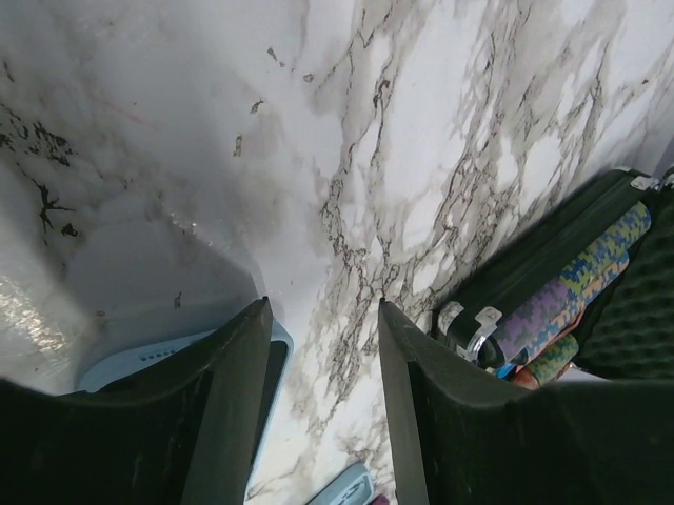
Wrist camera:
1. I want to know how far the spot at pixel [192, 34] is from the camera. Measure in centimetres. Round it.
9 cm
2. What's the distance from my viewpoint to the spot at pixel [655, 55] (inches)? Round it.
10 in
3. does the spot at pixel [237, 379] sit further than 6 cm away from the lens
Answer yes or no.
Yes
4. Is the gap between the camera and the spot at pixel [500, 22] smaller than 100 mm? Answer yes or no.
No
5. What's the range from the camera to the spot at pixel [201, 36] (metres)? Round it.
0.09 m
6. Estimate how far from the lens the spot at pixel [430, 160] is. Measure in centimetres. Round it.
17 cm
